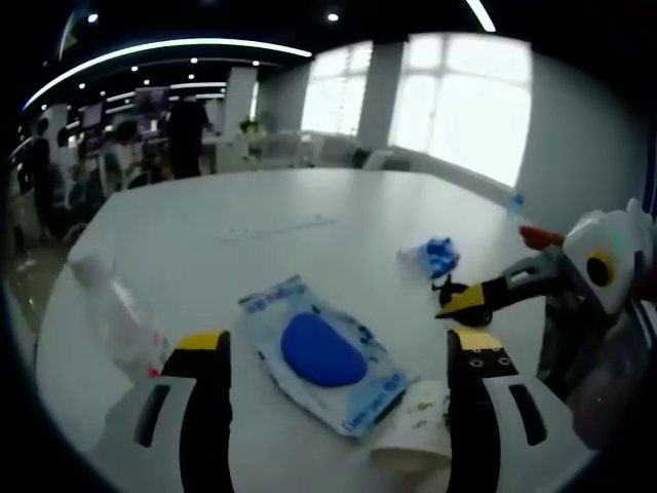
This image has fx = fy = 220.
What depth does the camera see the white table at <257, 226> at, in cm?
approximately 48.0 centimetres

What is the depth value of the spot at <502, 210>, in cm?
approximately 129.7 centimetres

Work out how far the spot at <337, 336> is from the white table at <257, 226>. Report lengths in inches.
approximately 13.1 inches

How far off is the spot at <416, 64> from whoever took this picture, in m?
approximately 2.007 metres

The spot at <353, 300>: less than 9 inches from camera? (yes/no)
no

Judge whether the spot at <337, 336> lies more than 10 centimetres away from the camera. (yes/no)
yes

